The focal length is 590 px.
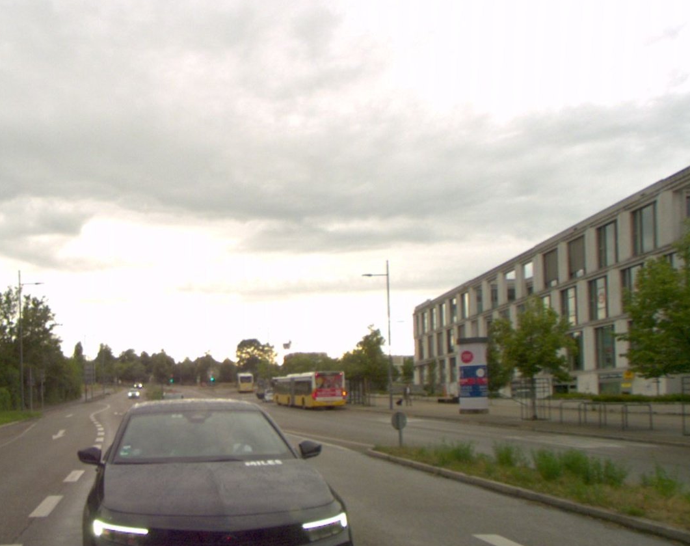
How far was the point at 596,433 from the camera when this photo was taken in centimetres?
2351

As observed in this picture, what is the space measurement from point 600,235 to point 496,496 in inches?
2015

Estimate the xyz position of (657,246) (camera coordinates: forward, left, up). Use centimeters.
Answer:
(5078, -1990, 93)

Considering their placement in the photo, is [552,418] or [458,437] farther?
[552,418]

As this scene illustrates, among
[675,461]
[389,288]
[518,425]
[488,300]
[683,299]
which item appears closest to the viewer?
[675,461]

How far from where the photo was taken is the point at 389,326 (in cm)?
4350

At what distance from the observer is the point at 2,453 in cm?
1464

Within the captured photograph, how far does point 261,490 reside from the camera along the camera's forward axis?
159 inches

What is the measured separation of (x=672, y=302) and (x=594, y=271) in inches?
1460

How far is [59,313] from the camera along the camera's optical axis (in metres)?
60.7

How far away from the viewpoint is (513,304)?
71.7 metres

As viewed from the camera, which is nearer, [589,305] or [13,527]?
[13,527]

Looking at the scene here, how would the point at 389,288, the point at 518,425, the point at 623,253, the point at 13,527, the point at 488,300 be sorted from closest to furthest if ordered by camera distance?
1. the point at 13,527
2. the point at 518,425
3. the point at 389,288
4. the point at 623,253
5. the point at 488,300

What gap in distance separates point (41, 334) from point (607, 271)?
2049 inches

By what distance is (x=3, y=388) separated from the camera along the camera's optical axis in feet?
142

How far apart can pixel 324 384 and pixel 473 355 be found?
14907 millimetres

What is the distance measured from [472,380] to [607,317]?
2378cm

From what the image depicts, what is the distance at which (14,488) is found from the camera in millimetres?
8998

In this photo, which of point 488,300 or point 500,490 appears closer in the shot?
point 500,490

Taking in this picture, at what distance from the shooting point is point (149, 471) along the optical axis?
5.13 metres

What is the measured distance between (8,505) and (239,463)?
5.11 metres

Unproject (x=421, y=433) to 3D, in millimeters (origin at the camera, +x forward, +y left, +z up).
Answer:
(24379, -2722, -6282)

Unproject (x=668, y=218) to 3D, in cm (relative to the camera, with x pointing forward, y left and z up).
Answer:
(4963, -1988, 272)
